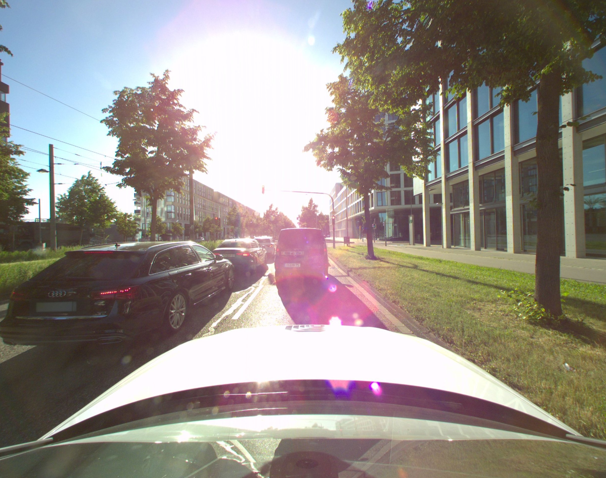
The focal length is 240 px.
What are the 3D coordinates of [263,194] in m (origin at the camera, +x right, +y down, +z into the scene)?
(-3.86, -4.31, 23.28)

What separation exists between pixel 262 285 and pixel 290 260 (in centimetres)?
114

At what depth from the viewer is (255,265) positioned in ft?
32.5

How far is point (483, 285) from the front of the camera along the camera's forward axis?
21.3ft

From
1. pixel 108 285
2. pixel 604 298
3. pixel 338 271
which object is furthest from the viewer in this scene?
pixel 338 271

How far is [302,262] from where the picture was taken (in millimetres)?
7559

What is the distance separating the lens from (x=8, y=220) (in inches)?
1009

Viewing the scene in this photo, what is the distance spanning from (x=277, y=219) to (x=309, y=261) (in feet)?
203

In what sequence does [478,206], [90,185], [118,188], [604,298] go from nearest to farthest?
[604,298], [118,188], [478,206], [90,185]

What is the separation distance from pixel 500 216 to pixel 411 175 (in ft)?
37.9

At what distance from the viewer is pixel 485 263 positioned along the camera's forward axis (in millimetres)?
12262

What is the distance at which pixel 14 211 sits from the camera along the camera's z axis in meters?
23.5

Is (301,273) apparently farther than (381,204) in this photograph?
No

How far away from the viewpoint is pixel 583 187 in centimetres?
1414

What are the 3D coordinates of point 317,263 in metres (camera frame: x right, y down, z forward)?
(0.47, 0.77, 7.61)

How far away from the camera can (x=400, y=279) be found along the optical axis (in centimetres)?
726

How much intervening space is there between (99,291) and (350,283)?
20.5ft

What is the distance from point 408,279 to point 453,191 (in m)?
23.8

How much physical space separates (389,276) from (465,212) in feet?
72.6

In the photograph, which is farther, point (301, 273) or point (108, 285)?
point (301, 273)

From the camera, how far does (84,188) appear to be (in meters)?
33.4

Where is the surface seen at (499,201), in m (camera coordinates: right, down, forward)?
(16.39, -3.08, 20.10)
